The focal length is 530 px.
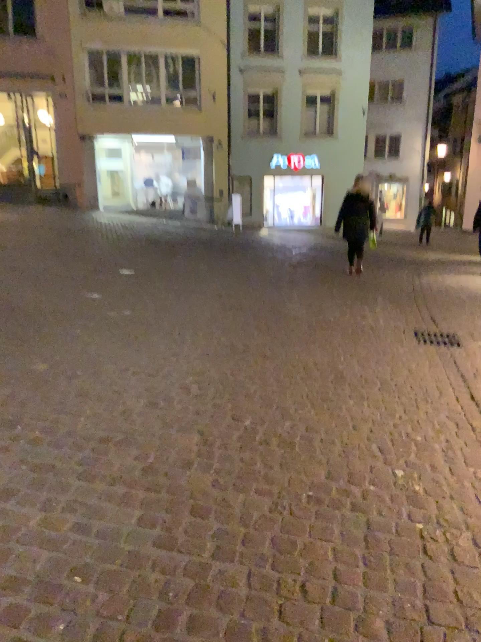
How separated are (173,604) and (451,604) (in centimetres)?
89

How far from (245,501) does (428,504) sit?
766mm

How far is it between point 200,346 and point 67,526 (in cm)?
227

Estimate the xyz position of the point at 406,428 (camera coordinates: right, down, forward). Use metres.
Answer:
(0.92, 0.63, 2.95)

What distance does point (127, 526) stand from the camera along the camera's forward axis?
1.99 m

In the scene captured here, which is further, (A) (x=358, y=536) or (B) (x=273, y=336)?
(B) (x=273, y=336)

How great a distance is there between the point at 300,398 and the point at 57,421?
1409 mm

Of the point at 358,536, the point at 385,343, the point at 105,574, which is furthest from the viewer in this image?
the point at 385,343

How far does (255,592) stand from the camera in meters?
1.71

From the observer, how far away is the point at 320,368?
3.81m

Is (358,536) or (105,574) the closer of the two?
(105,574)

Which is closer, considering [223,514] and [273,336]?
[223,514]

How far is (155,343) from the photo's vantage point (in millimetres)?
4137

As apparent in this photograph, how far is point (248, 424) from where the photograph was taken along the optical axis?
2.89 m

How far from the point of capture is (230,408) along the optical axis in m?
3.06

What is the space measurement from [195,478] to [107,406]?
88cm

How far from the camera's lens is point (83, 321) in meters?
4.63

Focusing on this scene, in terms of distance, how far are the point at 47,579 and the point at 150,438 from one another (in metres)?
0.98

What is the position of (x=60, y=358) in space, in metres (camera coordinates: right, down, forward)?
(-1.24, 0.31, 3.69)

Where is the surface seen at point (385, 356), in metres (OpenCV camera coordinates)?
(1.14, 0.33, 4.15)

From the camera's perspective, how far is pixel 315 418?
9.87 ft

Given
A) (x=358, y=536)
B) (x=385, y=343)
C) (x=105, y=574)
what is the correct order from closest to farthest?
(x=105, y=574) → (x=358, y=536) → (x=385, y=343)

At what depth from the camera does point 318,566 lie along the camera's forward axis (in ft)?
6.03
